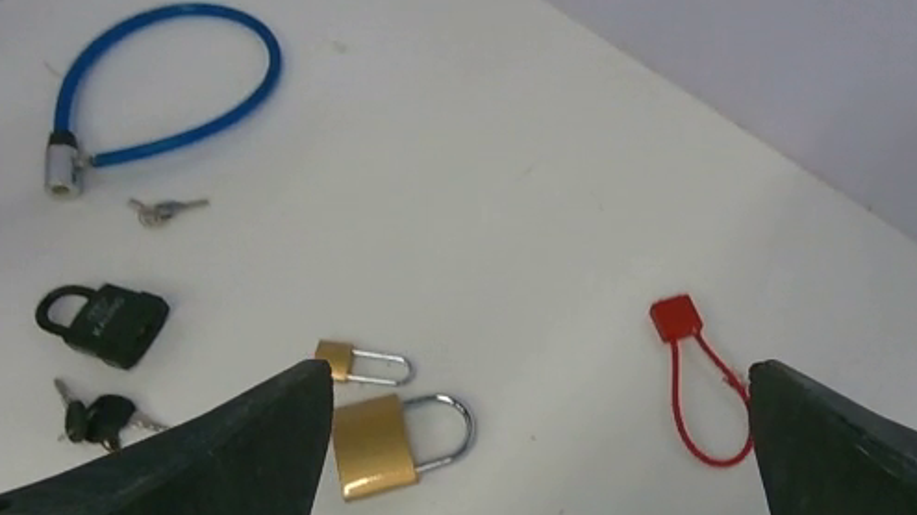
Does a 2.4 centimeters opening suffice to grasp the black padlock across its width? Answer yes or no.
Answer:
no
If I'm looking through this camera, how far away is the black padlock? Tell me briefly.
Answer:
About 51.2 centimeters.
